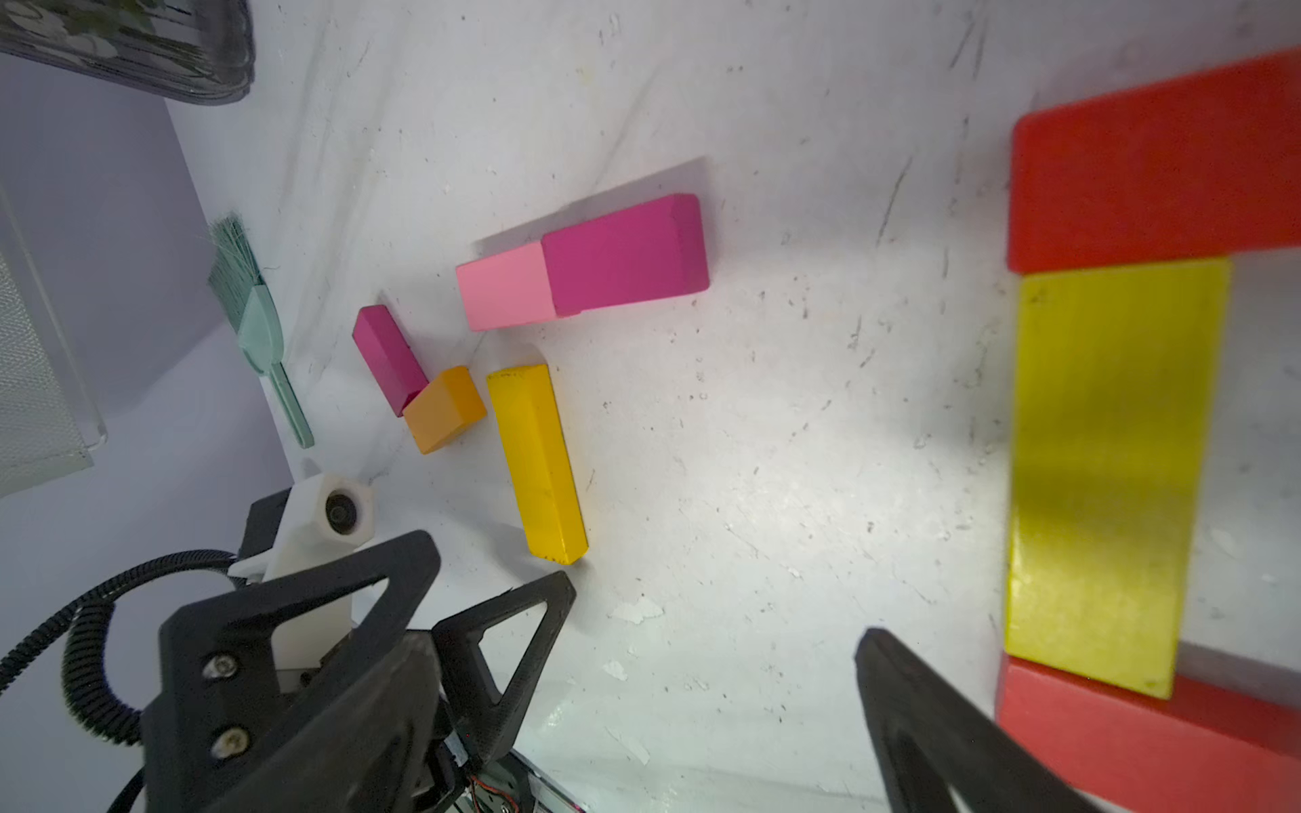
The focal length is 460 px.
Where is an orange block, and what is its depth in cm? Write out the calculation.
Location: (444, 408)
Endpoints: (427, 385), (460, 434)
Apparent size = √((460 - 427)² + (434 - 385)²) = 59 px
True size ≈ 3.2 cm
Distance from the camera = focal length × true size / apparent size = 460 × 3.2 / 59 = 24.9 cm
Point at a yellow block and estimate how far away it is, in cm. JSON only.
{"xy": [1106, 471], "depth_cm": 9.7}
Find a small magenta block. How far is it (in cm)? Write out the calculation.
Location: (388, 359)
Endpoints: (362, 308), (413, 399)
Apparent size = √((413 - 362)² + (399 - 308)²) = 104 px
True size ≈ 6.2 cm
Distance from the camera = focal length × true size / apparent size = 460 × 6.2 / 104 = 27.4 cm
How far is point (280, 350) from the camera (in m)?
0.43
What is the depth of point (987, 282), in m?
0.11
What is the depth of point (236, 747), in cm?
12.0
